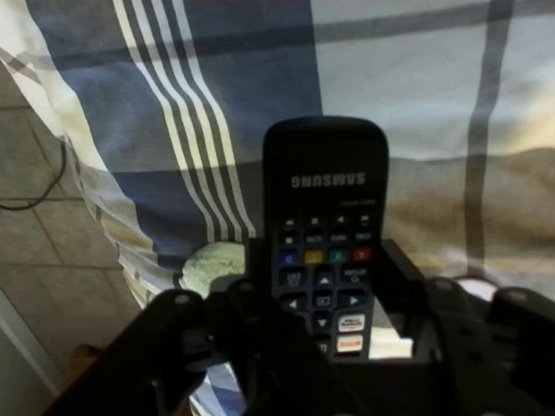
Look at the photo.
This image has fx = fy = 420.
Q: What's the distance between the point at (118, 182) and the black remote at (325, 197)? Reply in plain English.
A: Taking depth into account, the point at (118, 182) and the black remote at (325, 197) are 197 millimeters apart.
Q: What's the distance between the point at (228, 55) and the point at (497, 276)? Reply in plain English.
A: Taking depth into account, the point at (228, 55) and the point at (497, 276) are 210 millimeters apart.
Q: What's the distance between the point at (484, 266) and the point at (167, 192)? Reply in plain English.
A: Taking depth into account, the point at (484, 266) and the point at (167, 192) are 209 millimeters apart.
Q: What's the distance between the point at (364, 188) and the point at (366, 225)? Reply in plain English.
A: Taking depth into account, the point at (364, 188) and the point at (366, 225) are 13 millimeters apart.
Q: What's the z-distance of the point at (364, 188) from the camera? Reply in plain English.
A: In camera coordinates, the point at (364, 188) has a depth of 142 millimeters.
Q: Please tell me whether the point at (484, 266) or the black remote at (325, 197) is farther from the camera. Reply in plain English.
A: Between the point at (484, 266) and the black remote at (325, 197), the one lying at greater depth is the point at (484, 266).
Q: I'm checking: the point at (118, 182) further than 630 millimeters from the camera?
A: no
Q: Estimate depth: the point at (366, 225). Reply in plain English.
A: From where the picture was taken, the point at (366, 225) is about 148 millimeters away.
